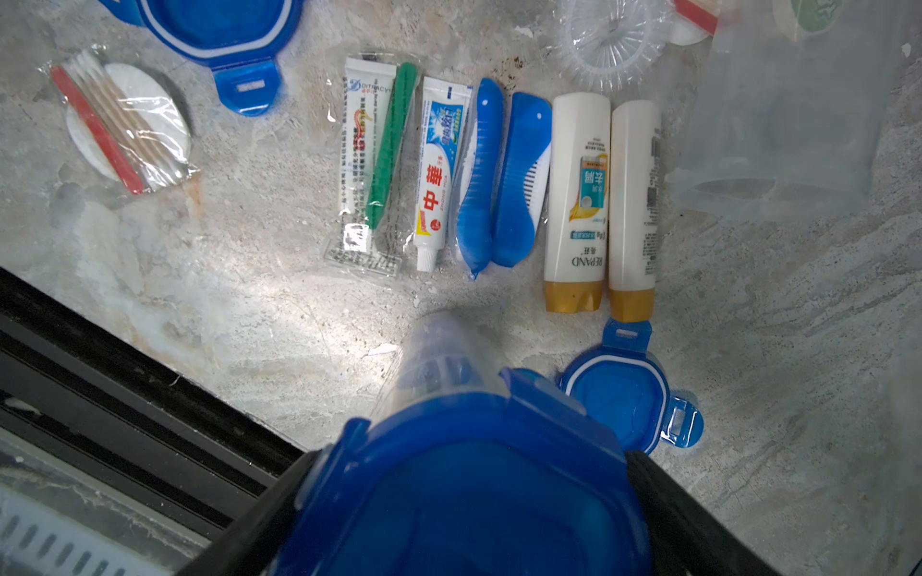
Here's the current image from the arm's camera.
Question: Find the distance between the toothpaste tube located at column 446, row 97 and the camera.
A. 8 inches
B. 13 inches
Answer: A

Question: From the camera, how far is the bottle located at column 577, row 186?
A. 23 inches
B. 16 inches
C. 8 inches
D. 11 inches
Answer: C

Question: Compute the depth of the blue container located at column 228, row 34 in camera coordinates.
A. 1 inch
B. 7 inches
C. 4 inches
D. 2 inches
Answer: B

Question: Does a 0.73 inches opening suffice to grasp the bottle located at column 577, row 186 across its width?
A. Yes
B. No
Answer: B

